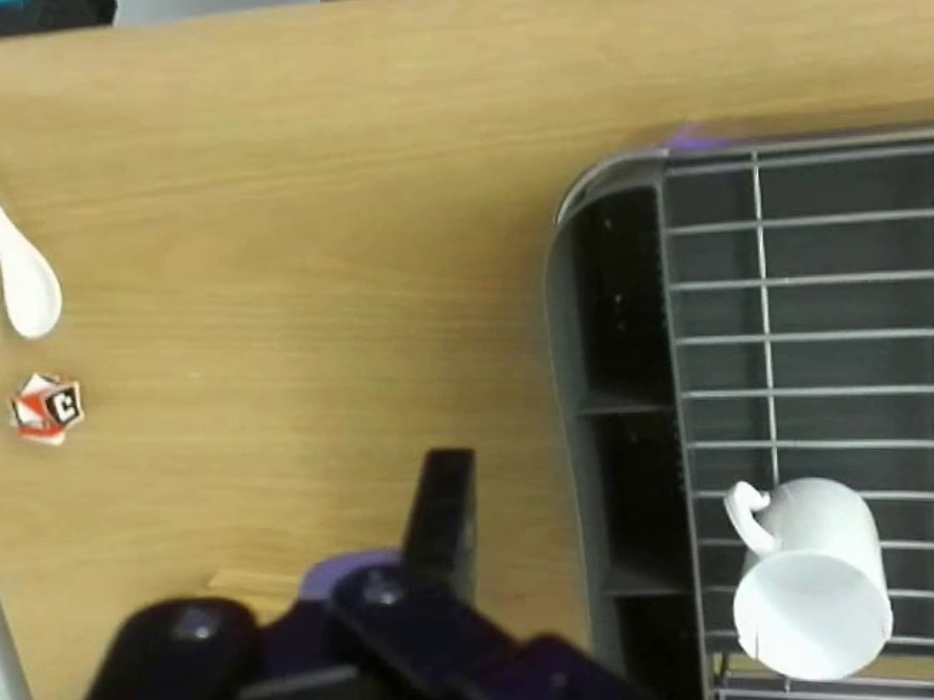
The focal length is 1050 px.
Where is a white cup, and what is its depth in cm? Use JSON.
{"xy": [816, 616], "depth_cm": 50.8}
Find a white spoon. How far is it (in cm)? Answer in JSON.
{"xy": [29, 280], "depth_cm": 67.6}
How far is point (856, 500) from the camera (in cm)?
54.9
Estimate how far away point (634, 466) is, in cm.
51.2
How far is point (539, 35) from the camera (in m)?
0.55
